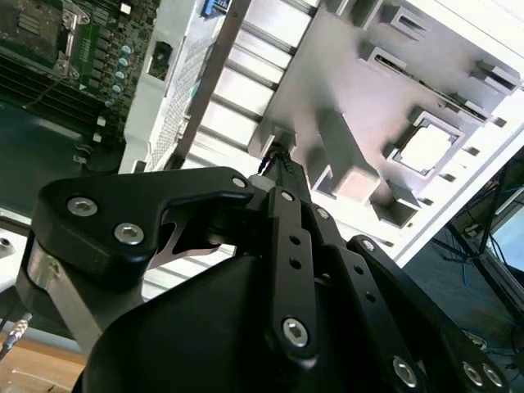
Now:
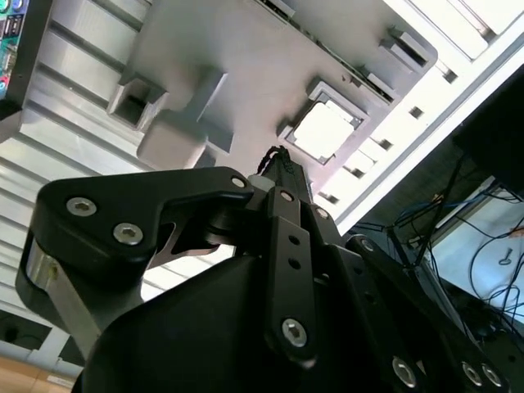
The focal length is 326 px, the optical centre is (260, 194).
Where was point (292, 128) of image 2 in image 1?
[398, 149]
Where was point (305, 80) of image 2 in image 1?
[407, 111]
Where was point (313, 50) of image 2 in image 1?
[414, 87]
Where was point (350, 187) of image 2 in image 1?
[444, 191]
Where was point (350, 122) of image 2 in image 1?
[448, 139]
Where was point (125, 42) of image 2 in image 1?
[264, 100]
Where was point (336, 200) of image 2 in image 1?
[431, 202]
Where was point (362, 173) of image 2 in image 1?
[454, 178]
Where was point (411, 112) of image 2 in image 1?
[495, 122]
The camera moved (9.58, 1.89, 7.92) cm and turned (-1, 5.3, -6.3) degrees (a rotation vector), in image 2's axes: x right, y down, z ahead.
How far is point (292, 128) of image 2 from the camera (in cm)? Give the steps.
In image 1: (398, 149)
Lens distortion: small
Without the rotation = (398, 149) rotated by (1, -5.3, 6.3) degrees = (368, 158)
Disparity in x = 368 − 292 = 76 px
Pixels from centre = 368 − 260 = 108 px
Depth = (focal length × move right − pixels from centre × move ahead) ÷ disparity = (326 × 9.58 − 108 × 7.92) ÷ 76 = (3123.08 − 855.36) ÷ 76 = 2267.72 ÷ 76 = 29.8 cm
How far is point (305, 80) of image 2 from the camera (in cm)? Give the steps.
In image 1: (407, 111)
Lens distortion: small
Without the rotation = (407, 111) rotated by (1, -5.3, 6.3) degrees = (381, 123)
Disparity in x = 381 − 305 = 76 px
Pixels from centre = 381 − 260 = 121 px
Depth = (focal length × move right − pixels from centre × move ahead) ÷ disparity = (326 × 9.58 − 121 × 7.92) ÷ 76 = (3123.08 − 958.32) ÷ 76 = 2164.76 ÷ 76 = 28.5 cm
